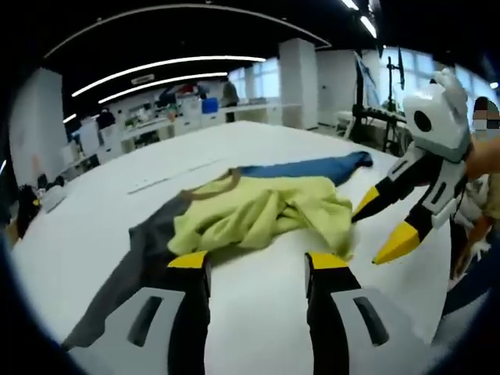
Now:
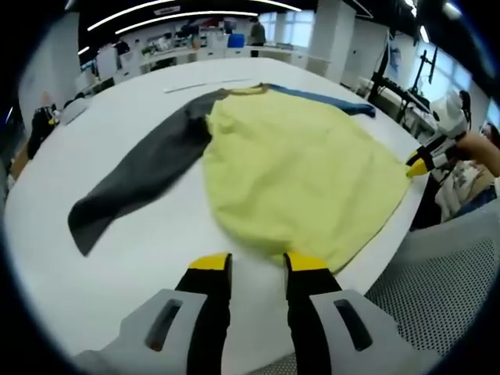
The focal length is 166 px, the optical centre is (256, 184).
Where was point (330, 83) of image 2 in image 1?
[312, 136]
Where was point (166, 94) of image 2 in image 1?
[129, 196]
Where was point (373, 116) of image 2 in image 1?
[370, 164]
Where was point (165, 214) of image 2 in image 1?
out of view
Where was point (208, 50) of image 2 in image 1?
[184, 119]
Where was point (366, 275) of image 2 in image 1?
out of view
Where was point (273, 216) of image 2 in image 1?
out of view
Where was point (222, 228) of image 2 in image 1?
out of view
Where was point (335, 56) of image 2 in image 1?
[307, 98]
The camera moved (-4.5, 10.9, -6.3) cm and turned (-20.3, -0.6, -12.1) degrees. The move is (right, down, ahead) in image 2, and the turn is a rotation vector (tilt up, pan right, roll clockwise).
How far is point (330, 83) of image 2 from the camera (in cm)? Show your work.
Match in image 1: (312, 136)
Lens distortion: too large to triangulate
Depth by eye ~ 61.4 cm
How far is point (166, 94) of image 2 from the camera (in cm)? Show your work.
Match in image 1: (129, 196)
Lens distortion: too large to triangulate
Depth by eye ~ 37.6 cm
